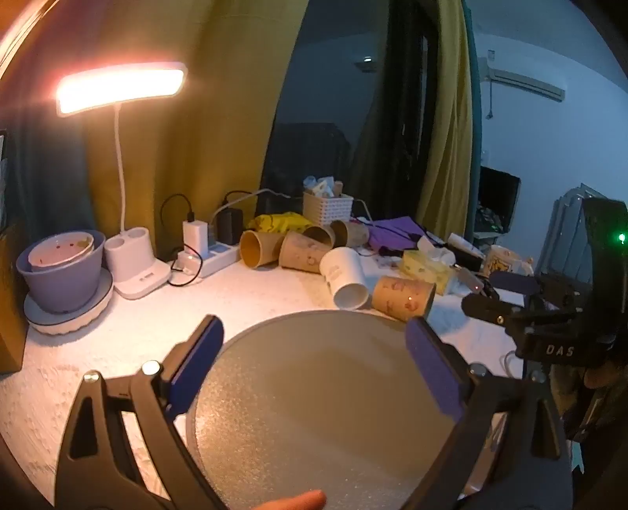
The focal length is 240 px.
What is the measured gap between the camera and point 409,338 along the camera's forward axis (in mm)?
107

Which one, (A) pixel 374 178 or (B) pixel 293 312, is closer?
(B) pixel 293 312

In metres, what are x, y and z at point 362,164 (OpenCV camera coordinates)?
(0.263, -0.470, 1.183)

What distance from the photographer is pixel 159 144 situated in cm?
30.7

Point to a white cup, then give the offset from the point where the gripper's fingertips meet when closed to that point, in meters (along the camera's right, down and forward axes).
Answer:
(345,279), offset (0.049, 0.001, 0.210)

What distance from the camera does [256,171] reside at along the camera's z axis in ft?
1.568

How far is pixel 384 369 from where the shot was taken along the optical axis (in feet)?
0.804

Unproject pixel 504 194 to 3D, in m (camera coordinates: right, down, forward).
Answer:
(1.468, -0.449, 1.352)

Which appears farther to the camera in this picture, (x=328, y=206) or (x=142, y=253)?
(x=328, y=206)

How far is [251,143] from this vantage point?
43.3cm

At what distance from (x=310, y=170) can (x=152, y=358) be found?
2.702 feet

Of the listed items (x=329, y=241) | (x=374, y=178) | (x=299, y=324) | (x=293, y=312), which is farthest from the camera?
(x=374, y=178)

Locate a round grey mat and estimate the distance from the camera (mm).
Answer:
[314, 392], 210 mm

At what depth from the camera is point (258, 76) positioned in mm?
357

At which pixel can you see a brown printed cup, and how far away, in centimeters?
[404,298], 31.1 centimeters

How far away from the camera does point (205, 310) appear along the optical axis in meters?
0.308

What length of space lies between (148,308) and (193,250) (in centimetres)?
13.2

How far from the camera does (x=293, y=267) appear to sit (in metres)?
0.444

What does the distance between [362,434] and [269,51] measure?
58.6cm

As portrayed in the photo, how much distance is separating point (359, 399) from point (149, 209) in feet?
1.366
